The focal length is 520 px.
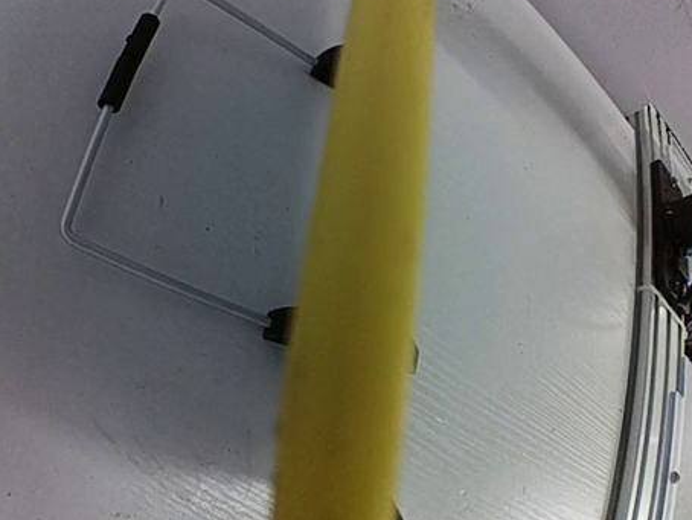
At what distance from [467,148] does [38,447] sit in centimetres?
31.6

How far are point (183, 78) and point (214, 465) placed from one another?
185 millimetres

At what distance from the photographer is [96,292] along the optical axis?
193 mm

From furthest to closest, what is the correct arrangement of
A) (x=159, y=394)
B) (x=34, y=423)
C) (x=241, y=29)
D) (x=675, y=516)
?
(x=675, y=516) > (x=241, y=29) > (x=159, y=394) > (x=34, y=423)

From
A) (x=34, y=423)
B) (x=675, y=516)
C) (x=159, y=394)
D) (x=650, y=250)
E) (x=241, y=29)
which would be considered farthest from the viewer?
(x=650, y=250)

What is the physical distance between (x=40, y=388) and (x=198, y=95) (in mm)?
159

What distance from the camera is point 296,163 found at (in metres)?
0.270

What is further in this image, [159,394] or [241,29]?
[241,29]

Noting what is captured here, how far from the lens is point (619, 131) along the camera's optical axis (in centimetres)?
56.1

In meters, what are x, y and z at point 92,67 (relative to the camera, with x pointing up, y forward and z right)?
(0.091, 0.216, -0.122)

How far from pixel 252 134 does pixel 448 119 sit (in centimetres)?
15.9

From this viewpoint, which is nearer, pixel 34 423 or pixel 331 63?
pixel 34 423

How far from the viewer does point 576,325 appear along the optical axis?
1.226 ft

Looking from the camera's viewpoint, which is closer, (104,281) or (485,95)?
(104,281)

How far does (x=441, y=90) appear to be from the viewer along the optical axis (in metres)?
0.363

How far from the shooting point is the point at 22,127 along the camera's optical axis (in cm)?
19.1

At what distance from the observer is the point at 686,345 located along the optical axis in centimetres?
47.3

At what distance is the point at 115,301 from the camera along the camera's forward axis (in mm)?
197

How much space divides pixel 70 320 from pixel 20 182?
62 mm

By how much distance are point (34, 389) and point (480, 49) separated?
1.362ft

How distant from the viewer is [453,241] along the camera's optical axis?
1.041ft

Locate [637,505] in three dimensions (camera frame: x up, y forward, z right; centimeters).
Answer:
(-20.0, 34.0, 23.2)

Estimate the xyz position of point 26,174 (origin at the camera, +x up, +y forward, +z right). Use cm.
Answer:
(3.4, 18.7, -13.4)
